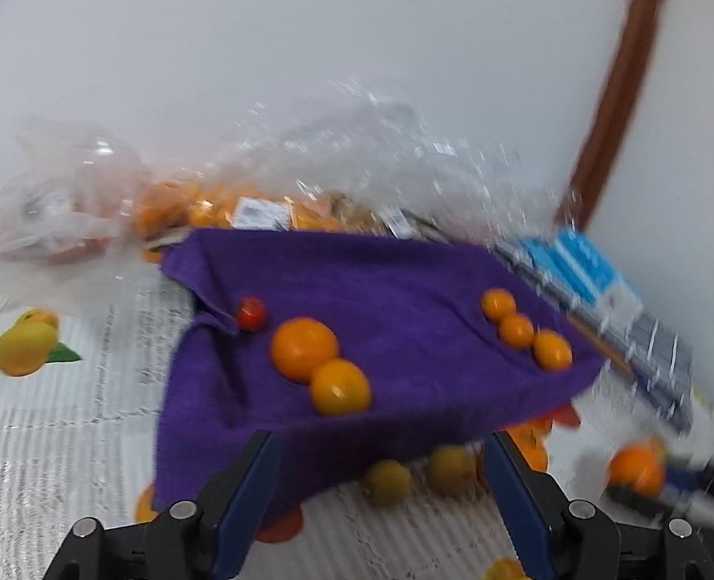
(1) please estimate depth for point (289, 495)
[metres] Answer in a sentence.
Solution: The distance between the lens and point (289, 495) is 0.145 m.
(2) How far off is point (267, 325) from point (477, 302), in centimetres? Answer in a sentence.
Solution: Between point (477, 302) and point (267, 325), the distance is 21.0 cm.
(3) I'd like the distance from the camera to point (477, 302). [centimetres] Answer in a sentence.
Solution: From the viewpoint of this photo, point (477, 302) is 35.4 cm away.
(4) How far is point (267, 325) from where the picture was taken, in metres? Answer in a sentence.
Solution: Point (267, 325) has a depth from the camera of 0.252 m.
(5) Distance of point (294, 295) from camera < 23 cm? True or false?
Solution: False.
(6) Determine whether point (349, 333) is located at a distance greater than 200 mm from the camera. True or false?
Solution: True.
